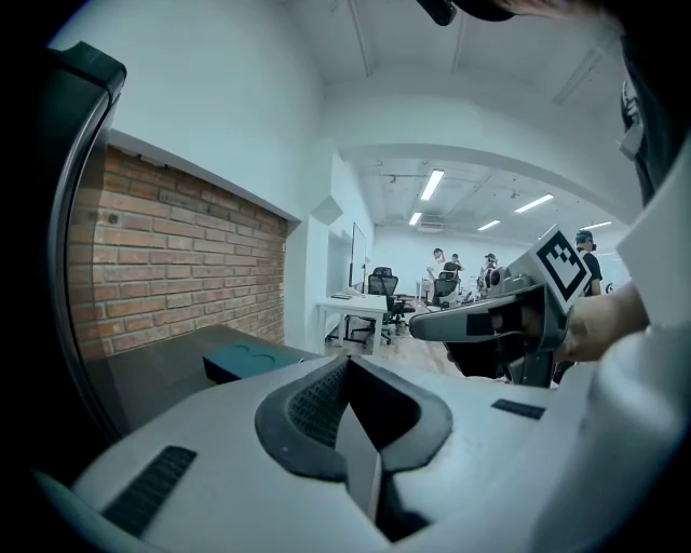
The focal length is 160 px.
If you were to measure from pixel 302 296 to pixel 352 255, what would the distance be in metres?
1.10

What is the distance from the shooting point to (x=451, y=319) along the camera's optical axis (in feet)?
0.42

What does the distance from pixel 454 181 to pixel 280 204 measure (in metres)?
3.66

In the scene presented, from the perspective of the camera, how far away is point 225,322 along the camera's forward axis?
72.7 cm

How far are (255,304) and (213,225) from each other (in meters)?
0.54

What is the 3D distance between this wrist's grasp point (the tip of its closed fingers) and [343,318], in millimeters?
2010

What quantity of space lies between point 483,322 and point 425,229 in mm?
5310

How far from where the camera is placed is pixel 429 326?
0.14 metres

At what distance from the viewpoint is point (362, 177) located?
3.12 metres

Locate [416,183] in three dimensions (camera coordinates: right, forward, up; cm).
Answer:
(152.4, 312.7, 202.8)

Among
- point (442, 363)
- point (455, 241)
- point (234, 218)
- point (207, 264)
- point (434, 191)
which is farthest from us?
point (455, 241)

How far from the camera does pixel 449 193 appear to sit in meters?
3.35

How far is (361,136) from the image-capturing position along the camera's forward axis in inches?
45.37

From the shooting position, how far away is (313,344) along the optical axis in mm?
1372

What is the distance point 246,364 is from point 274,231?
96.7 centimetres

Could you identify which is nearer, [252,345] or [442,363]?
[252,345]

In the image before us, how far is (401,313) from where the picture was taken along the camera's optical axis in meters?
2.65

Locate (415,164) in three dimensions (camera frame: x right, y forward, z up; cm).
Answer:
(127.6, 255.8, 206.7)

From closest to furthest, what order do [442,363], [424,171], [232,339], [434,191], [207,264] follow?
[232,339], [207,264], [442,363], [424,171], [434,191]

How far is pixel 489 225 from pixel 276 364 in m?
6.26

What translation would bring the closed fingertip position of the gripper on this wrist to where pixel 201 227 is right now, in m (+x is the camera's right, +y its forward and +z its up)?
(-0.664, 0.464, 0.271)

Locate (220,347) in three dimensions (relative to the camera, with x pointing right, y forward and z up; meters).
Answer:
(-0.471, 0.490, -0.270)

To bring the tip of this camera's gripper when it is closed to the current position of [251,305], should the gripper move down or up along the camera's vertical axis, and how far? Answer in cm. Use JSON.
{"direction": "down", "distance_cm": 13.2}

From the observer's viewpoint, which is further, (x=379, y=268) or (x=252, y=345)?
(x=379, y=268)

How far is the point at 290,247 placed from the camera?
48.56 inches

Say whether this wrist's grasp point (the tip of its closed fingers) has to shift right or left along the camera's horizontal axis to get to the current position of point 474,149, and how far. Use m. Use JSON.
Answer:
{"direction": "right", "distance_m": 1.065}
